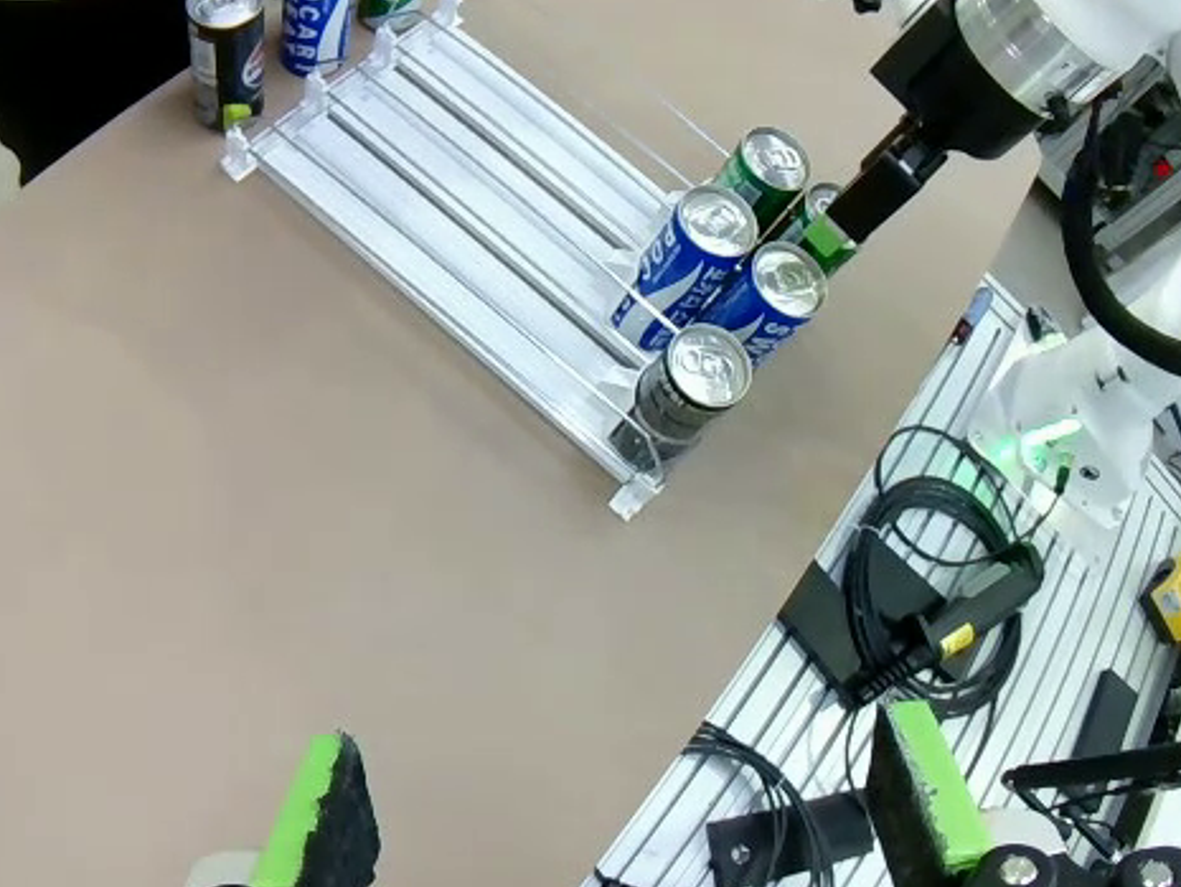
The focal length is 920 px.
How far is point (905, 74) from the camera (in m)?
0.443
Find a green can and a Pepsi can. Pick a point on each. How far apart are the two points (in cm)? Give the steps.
Green can: at (765, 171), depth ≈ 55.6 cm
Pepsi can: at (709, 232), depth ≈ 52.8 cm
Offset across the image ≈ 6.5 cm
Depth offset = 55.6 - 52.8 = 2.8 cm
Straight-line distance = √(offset across the image² + depth offset²) = √(6.5² + 2.8²) = 7.1 cm
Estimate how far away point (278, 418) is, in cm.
56.6
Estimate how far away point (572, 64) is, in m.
0.729
